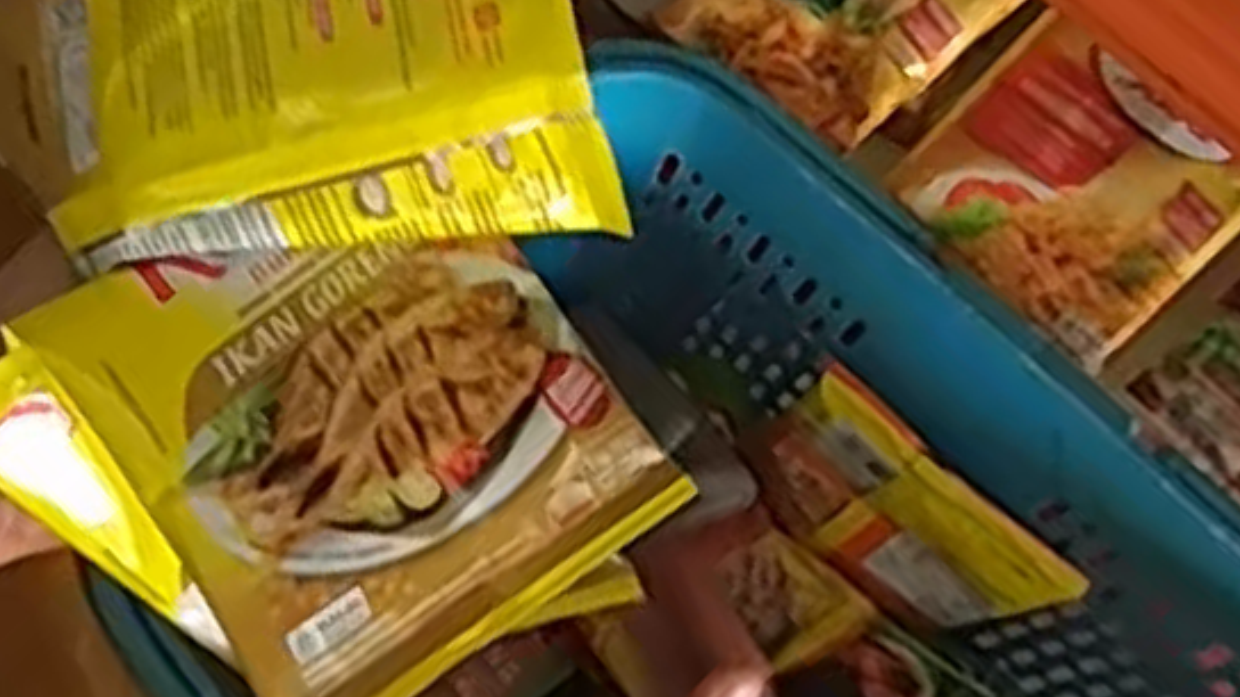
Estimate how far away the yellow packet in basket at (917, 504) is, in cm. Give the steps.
Endpoints: (817, 375), (1079, 602)
Physical size ≈ 13.5 cm
Size in pixels = sqrt((1079 - 817)^2 + (602 - 375)^2) = 347 px
Focal length ≈ 1540 px
Depth = focal length * physical size / size in pixels = 1540 * 13.5 / 347 = 59.9 cm
